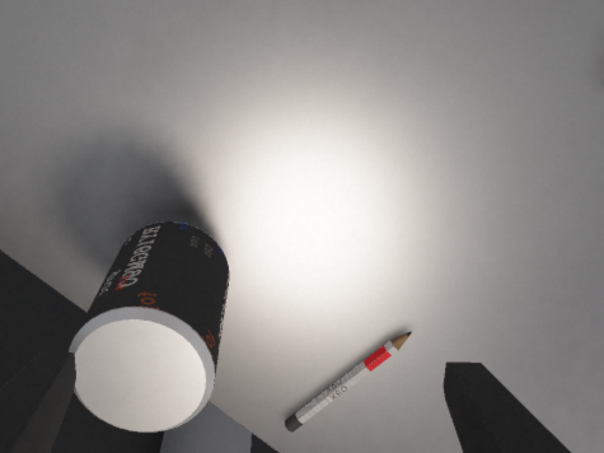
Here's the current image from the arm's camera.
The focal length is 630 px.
<question>Where is the pencil at [345, 382] vertically relative to where my hand is pointing, in the wrist camera image? (in centimeters) Digits only. Positive means up.</question>
<answer>-20.2</answer>
<question>Would the hand remain short of the can at [154, 330] following a 40 centimetres forward move along its axis? (Y/N)</question>
<answer>N.</answer>
<question>The pencil at [345, 382] is how far from the camera? (in centimeters) Digits only.</question>
<answer>42.8</answer>
<question>how far is the spot at [350, 140] away from the gripper tips
(in centimeters) Digits only.</question>
<answer>27.9</answer>
<question>If the gripper moves 58 centimetres in the direction it points, is it still short of the spot at [394, 270], or not? (Y/N)</question>
<answer>N.</answer>
<question>How far does the pencil at [345, 382] sit to either side of the jaws? (in centimeters) Digits only. Positive means right.</question>
<answer>5.7</answer>
